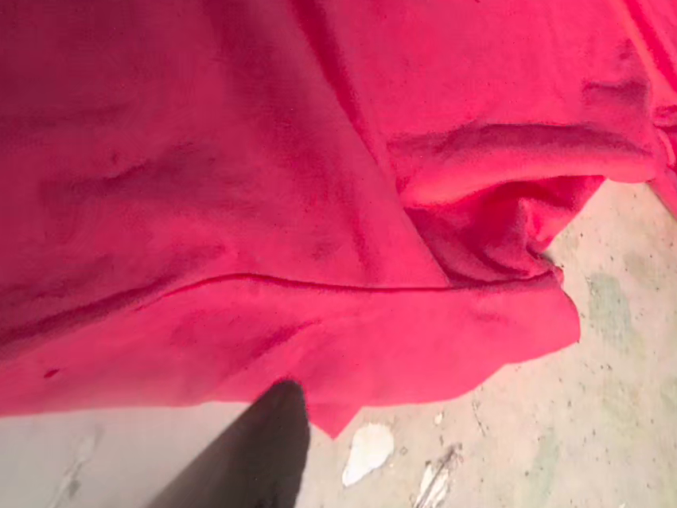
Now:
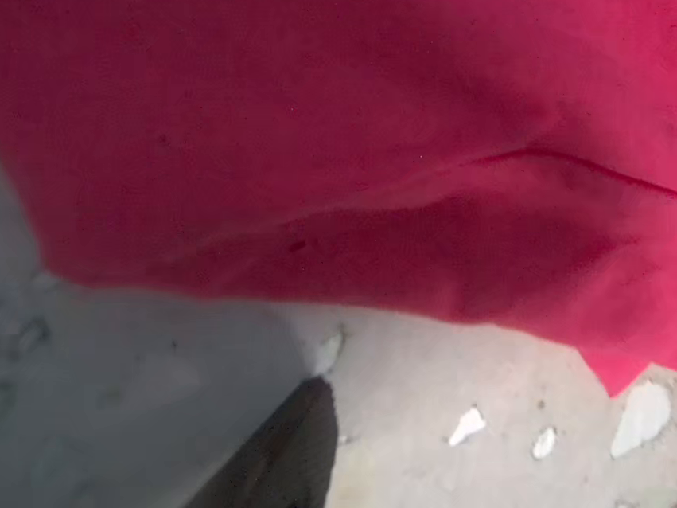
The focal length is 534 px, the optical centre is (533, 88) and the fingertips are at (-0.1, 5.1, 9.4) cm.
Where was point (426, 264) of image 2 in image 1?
[153, 368]
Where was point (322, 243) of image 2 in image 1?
[69, 368]
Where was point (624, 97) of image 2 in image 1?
[287, 231]
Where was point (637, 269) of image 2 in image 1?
[321, 340]
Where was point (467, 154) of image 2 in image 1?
[169, 288]
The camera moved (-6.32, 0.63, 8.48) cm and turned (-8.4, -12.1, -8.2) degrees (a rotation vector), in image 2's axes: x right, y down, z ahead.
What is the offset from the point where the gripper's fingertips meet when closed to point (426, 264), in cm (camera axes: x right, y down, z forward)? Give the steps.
Match in image 1: (153, 368)
Lens distortion: small
Corrected for the turn = (153, 368) rotated by (8.4, 12.1, 8.2) degrees = (293, 210)
Parallax in x = 293 - 426 = -133 px
Pixels from centre = 293 - 533 = -240 px
Depth = (focal length * move right - pixels from centre * move ahead) / parallax = (534 * (-6.32) - (-240) * 8.48) / (-133) = (-3374.88 - (-2035.2)) / (-133) = -1339.68 / (-133) = 10.1 cm
Right of the camera ≈ -2.0 cm
Down from the camera ≈ 3.0 cm
From the fingertips = (right, down, depth) - fingertips = (-2.0, 3.0, 10.1) - (-0.1, 5.1, 9.4) = (-1.9, -2.1, 0.7) cm
If I closed now, would that point be between the fingertips? maybe
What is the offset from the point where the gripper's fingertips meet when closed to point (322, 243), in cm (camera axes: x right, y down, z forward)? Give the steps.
Match in image 1: (69, 368)
Lens distortion: small
Corrected for the turn = (69, 368) rotated by (8.4, 12.1, 8.2) degrees = (232, 196)
Parallax in x = 232 - 322 = -90 px
Pixels from centre = 232 - 533 = -301 px
Depth = (focal length * move right - pixels from centre * move ahead) / parallax = (534 * (-6.32) - (-301) * 8.48) / (-90) = (-3374.88 - (-2552.48)) / (-90) = -822.4 / (-90) = 9.1 cm
Right of the camera ≈ -3.6 cm
Down from the camera ≈ 2.4 cm
From the fingertips = (right, down, depth) - fingertips = (-3.6, 2.4, 9.1) - (-0.1, 5.1, 9.4) = (-3.5, -2.7, -0.3) cm
If I closed now, would that point be between the fingertips? no
